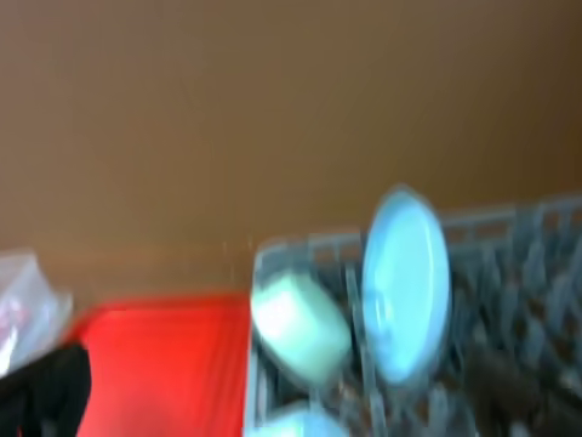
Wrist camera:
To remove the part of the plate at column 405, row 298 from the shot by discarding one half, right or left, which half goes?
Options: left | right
right
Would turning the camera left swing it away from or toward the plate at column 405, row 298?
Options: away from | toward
away from
